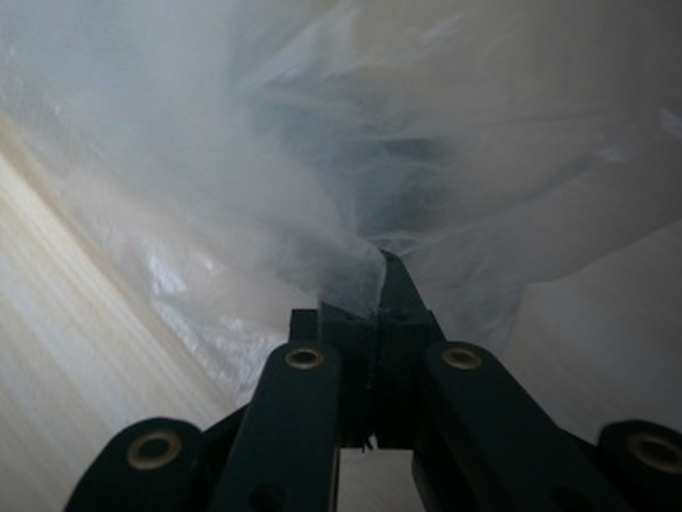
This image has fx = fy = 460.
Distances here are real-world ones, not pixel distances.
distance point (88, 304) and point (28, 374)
Approx. 3.6 cm
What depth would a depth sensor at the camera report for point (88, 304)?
Approx. 18.9 cm
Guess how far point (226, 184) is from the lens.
Approx. 19.8 cm
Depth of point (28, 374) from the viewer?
Approx. 18.0 cm
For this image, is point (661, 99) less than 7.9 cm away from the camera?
No
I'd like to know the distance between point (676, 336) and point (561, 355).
Approx. 4.0 cm
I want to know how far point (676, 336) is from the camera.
Approx. 17.0 cm
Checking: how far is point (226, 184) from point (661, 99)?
Approx. 18.2 cm
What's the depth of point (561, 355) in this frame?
Approx. 17.0 cm
